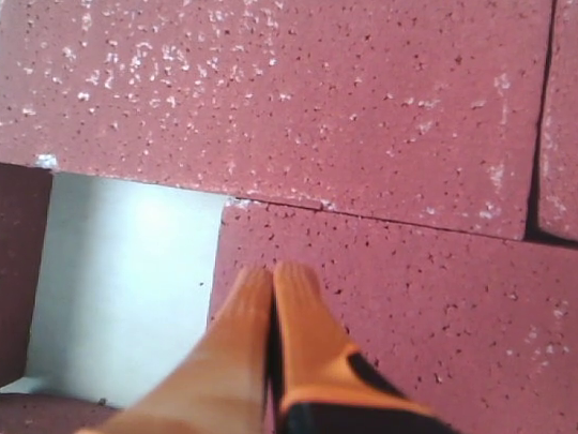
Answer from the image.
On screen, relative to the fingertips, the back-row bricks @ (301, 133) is higher.
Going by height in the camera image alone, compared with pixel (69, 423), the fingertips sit higher.
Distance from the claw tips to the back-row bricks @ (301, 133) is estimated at 96 millimetres.
